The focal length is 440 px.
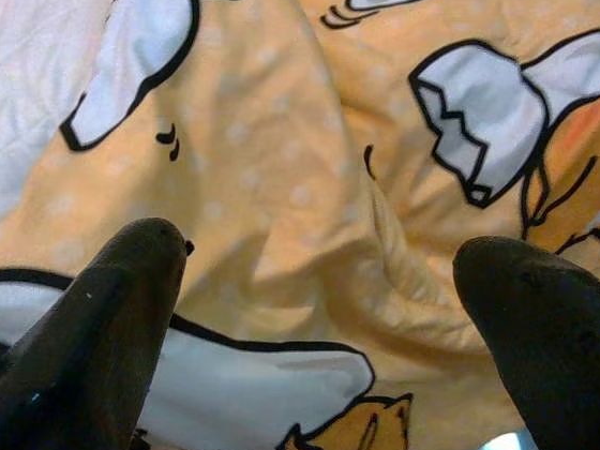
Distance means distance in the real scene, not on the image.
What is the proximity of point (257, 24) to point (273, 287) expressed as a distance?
0.477 ft

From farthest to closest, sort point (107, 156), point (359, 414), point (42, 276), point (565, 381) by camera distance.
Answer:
point (359, 414)
point (107, 156)
point (42, 276)
point (565, 381)

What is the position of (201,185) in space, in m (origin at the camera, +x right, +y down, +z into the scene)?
(-0.051, -0.020, 0.222)

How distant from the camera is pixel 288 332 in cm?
25.5

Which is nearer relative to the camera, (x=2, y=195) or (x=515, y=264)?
(x=515, y=264)

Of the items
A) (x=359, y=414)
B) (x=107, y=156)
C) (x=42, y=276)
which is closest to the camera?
(x=42, y=276)

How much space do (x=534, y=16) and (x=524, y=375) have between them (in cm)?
33.5

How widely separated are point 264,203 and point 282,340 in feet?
0.261

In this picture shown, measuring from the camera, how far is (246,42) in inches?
9.13

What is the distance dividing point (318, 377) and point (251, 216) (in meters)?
0.106

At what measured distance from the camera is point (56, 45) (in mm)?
370

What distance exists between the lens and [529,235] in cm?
33.6

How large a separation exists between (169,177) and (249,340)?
3.87 inches

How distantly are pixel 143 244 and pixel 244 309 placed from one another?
6.20 inches

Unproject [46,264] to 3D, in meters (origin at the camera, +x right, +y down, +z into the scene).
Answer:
(-0.097, 0.015, 0.163)

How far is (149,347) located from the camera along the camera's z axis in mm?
82

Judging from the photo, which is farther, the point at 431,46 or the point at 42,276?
the point at 431,46

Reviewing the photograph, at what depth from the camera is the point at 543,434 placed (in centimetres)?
7.8

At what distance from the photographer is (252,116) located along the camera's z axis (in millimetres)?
237

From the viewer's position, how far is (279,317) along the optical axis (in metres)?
0.252

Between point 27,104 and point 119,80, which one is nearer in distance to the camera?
point 119,80

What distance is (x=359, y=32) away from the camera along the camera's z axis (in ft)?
1.048

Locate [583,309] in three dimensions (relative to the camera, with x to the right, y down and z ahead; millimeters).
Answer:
(43, 13, 67)
